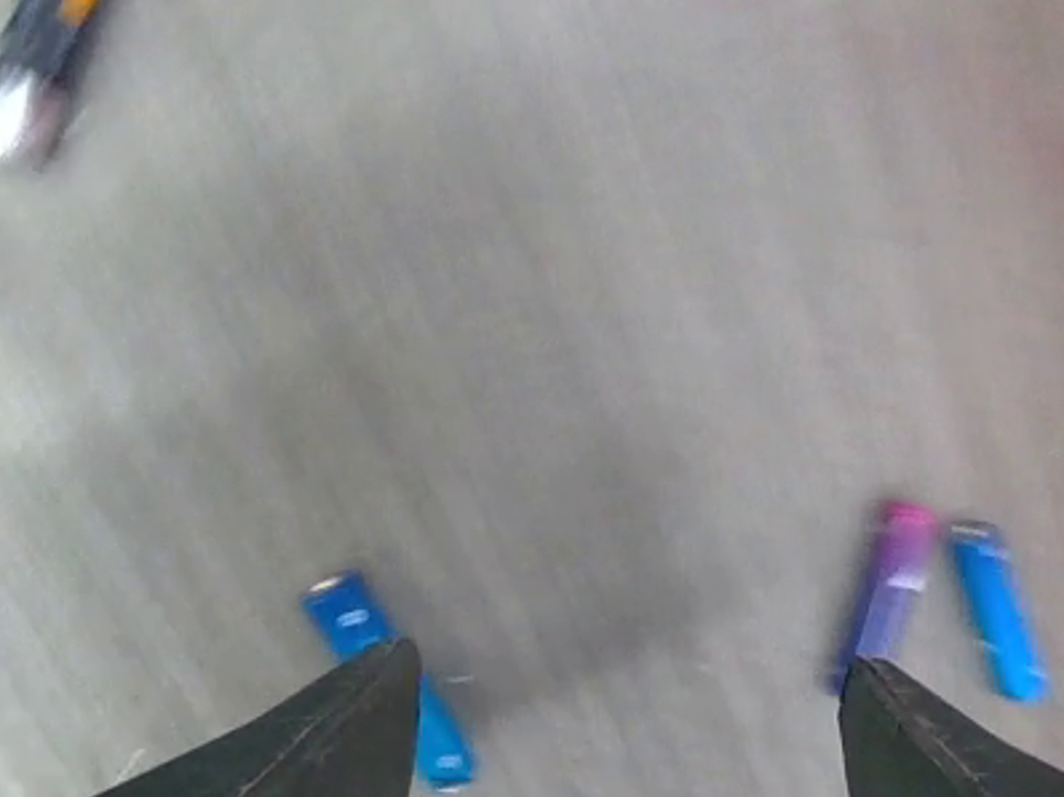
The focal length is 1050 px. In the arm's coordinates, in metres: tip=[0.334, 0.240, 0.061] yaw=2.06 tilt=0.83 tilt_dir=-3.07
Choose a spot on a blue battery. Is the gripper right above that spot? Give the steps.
Blue battery: pixel (977, 544)
Going straight down, the gripper lands at: (525, 611)
Offset right in the image: about 0.097 m
Offset up in the image: about 0.008 m
Image right, in the arm's axes = (cos(yaw), sin(yaw)) = (cos(2.06), sin(2.06)) = (-0.470, 0.883)
Image up, in the arm's axes = (-sin(yaw), cos(yaw)) = (-0.883, -0.470)
Move = offset right * image right + offset up * image up = 0.097 * (-0.470, 0.883) + 0.008 * (-0.883, -0.470) = (-0.053, 0.082) m
Target = tip + move = (0.334, 0.240) + (-0.053, 0.082) = (0.281, 0.322) m
Distance to move = sqrt((-0.053)^2 + 0.082^2) = 0.098 m
Lined up (within 0.02 m)? 0.098 >= 0.02, so no
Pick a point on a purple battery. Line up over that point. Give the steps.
Purple battery: pixel (894, 584)
Going straight down, the gripper lands at: (525, 611)
Offset right in the image: about 0.076 m
Offset up in the image: about 0.002 m
Image right, in the arm's axes = (cos(yaw), sin(yaw)) = (cos(2.06), sin(2.06)) = (-0.470, 0.883)
Image up, in the arm's axes = (-sin(yaw), cos(yaw)) = (-0.883, -0.470)
Move = offset right * image right + offset up * image up = 0.076 * (-0.470, 0.883) + 0.002 * (-0.883, -0.470) = (-0.037, 0.066) m
Target = tip + move = (0.334, 0.240) + (-0.037, 0.066) = (0.297, 0.306) m
Distance to move = sqrt((-0.037)^2 + 0.066^2) = 0.076 m
Lined up to begin with (within 0.02 m)? 0.076 >= 0.02, so no
